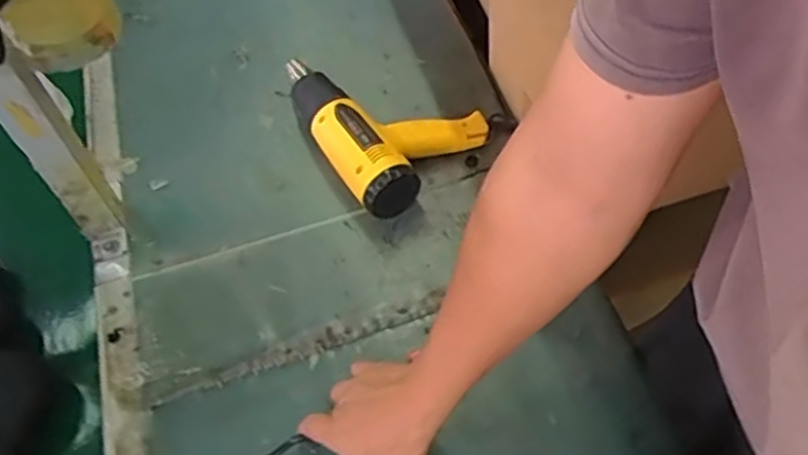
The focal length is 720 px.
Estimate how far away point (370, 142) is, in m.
0.876
